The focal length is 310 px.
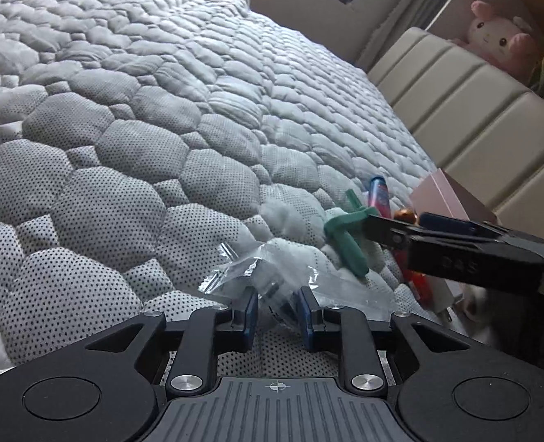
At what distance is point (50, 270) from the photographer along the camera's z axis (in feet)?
0.425

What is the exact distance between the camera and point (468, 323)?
30.5 cm

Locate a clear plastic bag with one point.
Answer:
(271, 272)

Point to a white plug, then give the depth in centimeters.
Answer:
(445, 297), 27.2 centimeters

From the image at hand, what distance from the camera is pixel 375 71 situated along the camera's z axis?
1.130 m

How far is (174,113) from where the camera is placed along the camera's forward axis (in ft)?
0.890

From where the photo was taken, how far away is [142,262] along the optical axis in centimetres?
16.9

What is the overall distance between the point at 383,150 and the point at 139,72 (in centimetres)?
43.6

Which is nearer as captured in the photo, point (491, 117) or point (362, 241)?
point (362, 241)

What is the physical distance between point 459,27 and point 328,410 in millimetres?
1517

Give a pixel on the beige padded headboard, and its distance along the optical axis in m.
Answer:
[480, 112], 0.597 m

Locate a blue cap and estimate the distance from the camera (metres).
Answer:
(378, 194), 0.359 metres

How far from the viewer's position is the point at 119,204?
0.180m

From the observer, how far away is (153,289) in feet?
0.524

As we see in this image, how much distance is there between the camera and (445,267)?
0.165m

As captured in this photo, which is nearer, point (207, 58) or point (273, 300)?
point (273, 300)

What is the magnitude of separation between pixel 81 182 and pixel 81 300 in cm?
8.3

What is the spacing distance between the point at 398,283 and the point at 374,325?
21.3 cm

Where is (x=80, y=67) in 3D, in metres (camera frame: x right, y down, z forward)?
(-0.205, -0.163, 0.249)

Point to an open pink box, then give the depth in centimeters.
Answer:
(447, 194), 37.1 centimeters

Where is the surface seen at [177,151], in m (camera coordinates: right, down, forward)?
(-0.078, -0.058, 0.240)

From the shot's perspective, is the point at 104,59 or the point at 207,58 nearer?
the point at 104,59
